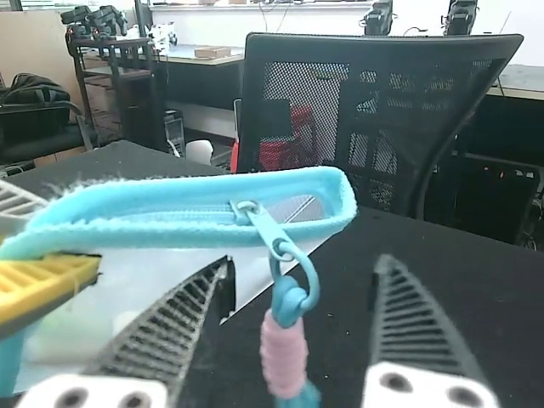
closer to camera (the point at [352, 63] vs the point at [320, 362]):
point at [320, 362]
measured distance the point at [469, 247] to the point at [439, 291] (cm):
8
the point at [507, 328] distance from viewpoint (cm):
30
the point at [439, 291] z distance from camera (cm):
34
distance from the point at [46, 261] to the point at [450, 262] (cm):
36
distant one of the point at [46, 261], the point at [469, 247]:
point at [469, 247]
